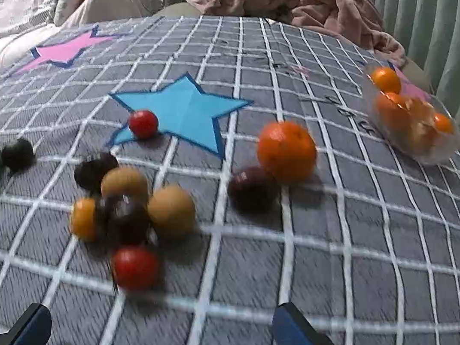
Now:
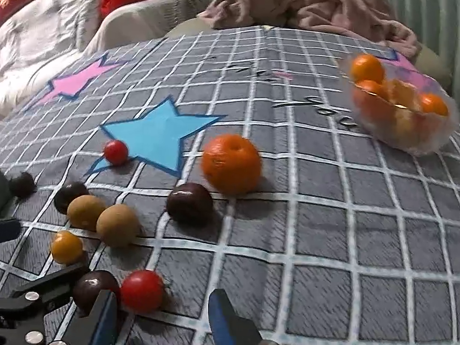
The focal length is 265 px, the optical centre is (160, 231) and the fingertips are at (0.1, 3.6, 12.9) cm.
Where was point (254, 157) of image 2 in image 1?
[311, 148]
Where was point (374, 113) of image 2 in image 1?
[393, 122]
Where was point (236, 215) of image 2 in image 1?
[291, 205]
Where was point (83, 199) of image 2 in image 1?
[124, 174]
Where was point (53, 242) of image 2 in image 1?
[73, 223]
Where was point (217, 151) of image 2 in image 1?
[280, 137]
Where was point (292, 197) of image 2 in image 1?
[339, 191]
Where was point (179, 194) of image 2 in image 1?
[246, 176]
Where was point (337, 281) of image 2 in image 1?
[385, 271]
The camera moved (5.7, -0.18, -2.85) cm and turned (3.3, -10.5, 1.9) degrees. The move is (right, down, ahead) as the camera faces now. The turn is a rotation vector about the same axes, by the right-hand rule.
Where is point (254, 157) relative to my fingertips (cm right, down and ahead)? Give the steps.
Match in image 1: (311, 148)
Lens distortion: too large to triangulate
Estimated depth ≈ 14.5 cm
Right of the camera ≈ 5.5 cm
Down from the camera ≈ -4.3 cm
Offset = (right, down, depth) - fingertips = (5.5, -4.3, 14.5) - (0.1, 3.6, 12.9) = (5.4, -7.9, 1.6) cm
Would the fingertips close on that exact spot? no
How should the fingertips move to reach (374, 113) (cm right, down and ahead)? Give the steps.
Match in image 1: (393, 122)
Lens distortion: too large to triangulate
Estimated depth ≈ 14.0 cm
Right of the camera ≈ 16.6 cm
Down from the camera ≈ -9.2 cm
Offset = (right, down, depth) - fingertips = (16.6, -9.2, 14.0) - (0.1, 3.6, 12.9) = (16.5, -12.8, 1.1) cm
Would the fingertips close on that exact spot? no
